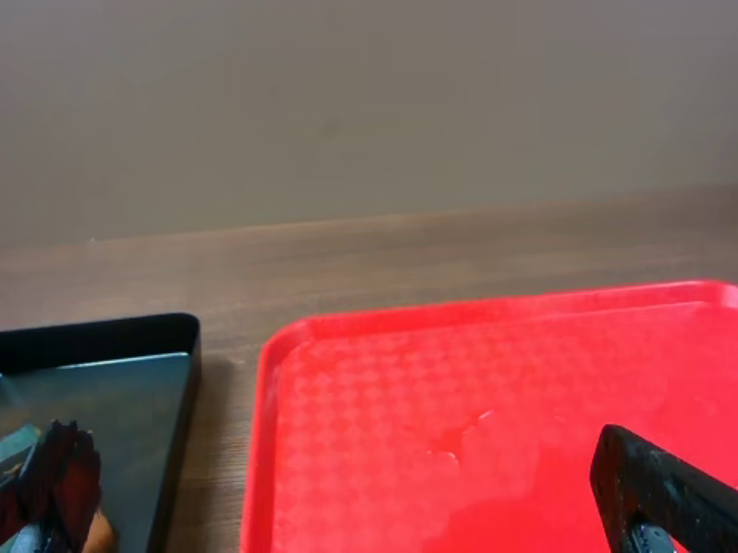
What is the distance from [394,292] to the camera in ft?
1.522

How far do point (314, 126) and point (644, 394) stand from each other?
41.3 centimetres

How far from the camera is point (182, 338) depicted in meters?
0.376

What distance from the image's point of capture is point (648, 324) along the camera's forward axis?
401 millimetres

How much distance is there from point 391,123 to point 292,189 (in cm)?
13.8

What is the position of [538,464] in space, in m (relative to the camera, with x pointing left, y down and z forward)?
(-0.098, 0.109, 0.292)

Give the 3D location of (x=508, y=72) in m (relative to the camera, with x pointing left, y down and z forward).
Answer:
(-0.152, -0.224, 0.555)

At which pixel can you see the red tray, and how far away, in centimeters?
(528, 415), 32.4 centimeters

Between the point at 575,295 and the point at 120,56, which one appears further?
the point at 120,56

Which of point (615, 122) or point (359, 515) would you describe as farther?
point (615, 122)

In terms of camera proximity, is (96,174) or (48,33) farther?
(96,174)

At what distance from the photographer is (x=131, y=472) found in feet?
0.952

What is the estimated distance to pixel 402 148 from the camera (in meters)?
0.584

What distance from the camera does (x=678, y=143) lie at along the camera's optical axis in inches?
24.39

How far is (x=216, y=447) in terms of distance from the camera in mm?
309

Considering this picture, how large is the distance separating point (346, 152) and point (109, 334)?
330 mm

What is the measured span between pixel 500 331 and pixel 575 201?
0.306 metres

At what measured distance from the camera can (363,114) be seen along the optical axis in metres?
0.560
